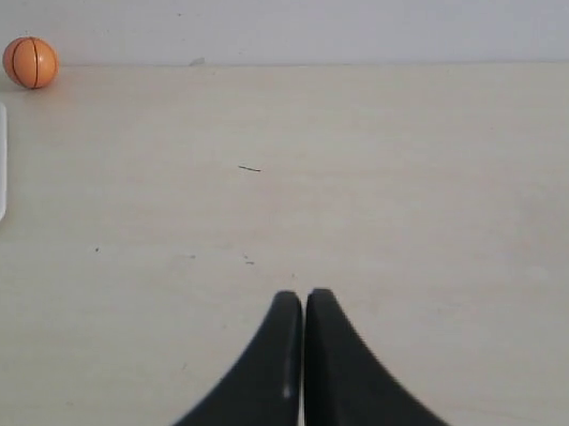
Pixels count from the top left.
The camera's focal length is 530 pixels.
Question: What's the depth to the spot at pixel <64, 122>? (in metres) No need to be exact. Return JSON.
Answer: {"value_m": 0.58}

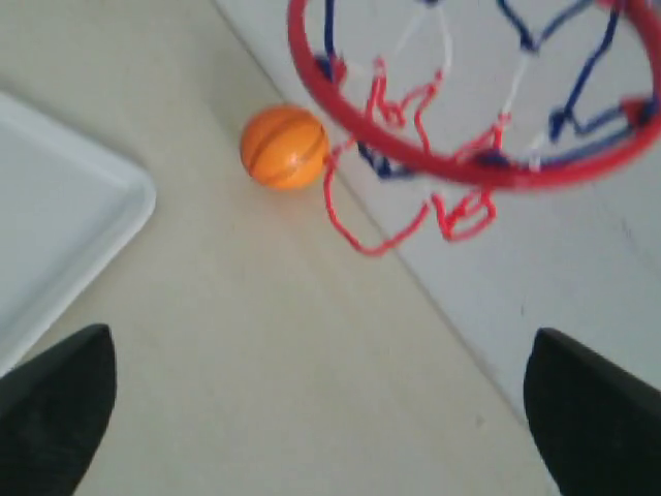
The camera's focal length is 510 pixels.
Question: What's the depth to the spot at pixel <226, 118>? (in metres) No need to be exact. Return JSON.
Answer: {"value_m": 0.39}

